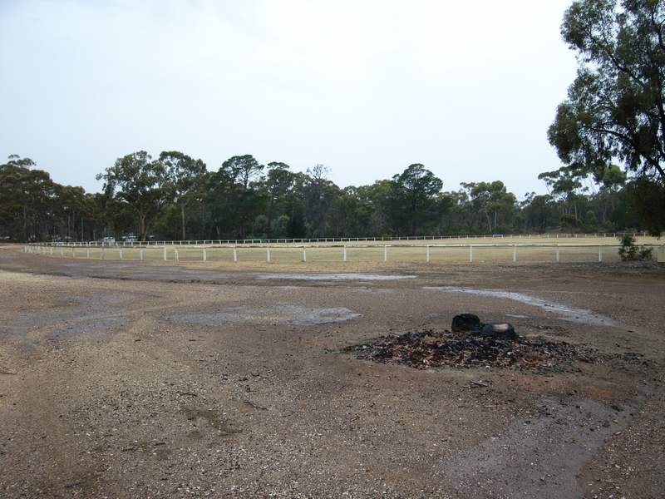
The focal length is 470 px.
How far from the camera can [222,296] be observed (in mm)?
12703

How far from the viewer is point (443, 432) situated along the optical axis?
3939 millimetres

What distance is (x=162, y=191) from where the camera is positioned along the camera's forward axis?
2972 inches

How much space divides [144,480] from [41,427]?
58.5 inches

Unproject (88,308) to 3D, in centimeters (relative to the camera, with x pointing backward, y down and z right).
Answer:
(-1074, 135, -561)

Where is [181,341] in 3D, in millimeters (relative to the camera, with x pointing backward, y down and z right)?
(-7254, 1427, -2344)

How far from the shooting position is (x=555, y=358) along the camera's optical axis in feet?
19.7

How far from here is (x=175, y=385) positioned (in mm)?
5145

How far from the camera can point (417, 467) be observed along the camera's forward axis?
3375 mm

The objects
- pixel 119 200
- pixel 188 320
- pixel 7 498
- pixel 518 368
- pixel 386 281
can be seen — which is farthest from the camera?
pixel 119 200

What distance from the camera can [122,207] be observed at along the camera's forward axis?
77.1m

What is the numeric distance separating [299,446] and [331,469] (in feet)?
1.43

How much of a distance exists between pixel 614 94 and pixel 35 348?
21.3m

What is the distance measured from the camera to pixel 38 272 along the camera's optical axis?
74.4ft

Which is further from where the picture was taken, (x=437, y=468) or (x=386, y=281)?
(x=386, y=281)

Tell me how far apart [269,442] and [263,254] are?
33942mm

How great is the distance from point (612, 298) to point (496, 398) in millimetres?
8894

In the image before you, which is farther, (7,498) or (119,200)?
(119,200)

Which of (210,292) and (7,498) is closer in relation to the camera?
(7,498)

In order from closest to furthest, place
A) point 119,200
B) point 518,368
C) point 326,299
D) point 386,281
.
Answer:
1. point 518,368
2. point 326,299
3. point 386,281
4. point 119,200

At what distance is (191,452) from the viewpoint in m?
3.62

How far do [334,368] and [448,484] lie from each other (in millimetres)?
2668

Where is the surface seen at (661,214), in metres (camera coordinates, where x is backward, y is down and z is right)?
(-18.70, -1.38, 13.17)
